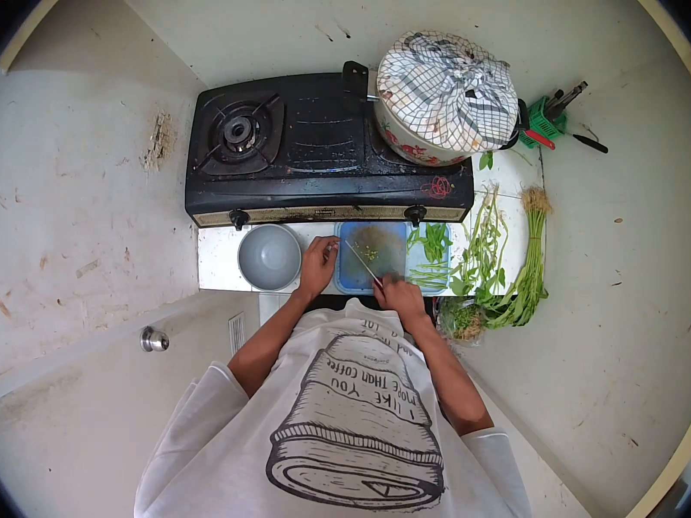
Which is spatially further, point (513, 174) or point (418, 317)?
point (513, 174)

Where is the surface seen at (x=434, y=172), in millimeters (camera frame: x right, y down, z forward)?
(203, -200, 562)

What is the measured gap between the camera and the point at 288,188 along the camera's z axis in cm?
56.5

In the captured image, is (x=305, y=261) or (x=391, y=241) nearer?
(x=305, y=261)

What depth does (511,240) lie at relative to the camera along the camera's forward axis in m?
0.694

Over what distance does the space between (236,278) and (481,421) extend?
2.256 feet

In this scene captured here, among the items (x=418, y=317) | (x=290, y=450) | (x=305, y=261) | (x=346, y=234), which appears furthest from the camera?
(x=346, y=234)

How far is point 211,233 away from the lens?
2.283 feet

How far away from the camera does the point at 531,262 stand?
66.6 centimetres

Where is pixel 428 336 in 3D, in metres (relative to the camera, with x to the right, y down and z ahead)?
(0.163, 0.152, 0.488)

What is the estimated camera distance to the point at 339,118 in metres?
0.549

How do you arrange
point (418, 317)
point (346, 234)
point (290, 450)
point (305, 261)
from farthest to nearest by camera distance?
point (346, 234), point (305, 261), point (418, 317), point (290, 450)

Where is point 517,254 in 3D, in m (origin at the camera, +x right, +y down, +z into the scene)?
(0.528, -0.018, 0.694)

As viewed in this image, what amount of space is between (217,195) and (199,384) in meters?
0.435

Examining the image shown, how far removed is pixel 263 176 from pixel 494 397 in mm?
1161

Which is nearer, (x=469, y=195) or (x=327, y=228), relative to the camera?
(x=469, y=195)

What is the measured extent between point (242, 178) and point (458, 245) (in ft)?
1.919

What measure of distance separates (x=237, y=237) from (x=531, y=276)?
2.852 ft

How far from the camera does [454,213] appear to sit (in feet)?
2.043

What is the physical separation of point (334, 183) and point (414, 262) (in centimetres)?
29.9

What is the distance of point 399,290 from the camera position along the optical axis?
570 mm

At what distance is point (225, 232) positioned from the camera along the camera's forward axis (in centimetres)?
69.1

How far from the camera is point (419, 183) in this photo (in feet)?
1.845
